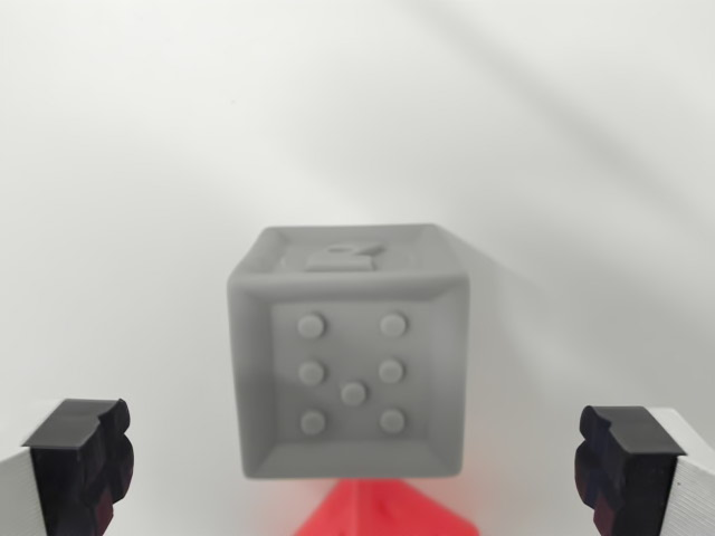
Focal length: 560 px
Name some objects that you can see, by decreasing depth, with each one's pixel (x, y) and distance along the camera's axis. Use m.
1. red plastic block: [352, 507], 0.181 m
2. gray cube block: [349, 344], 0.134 m

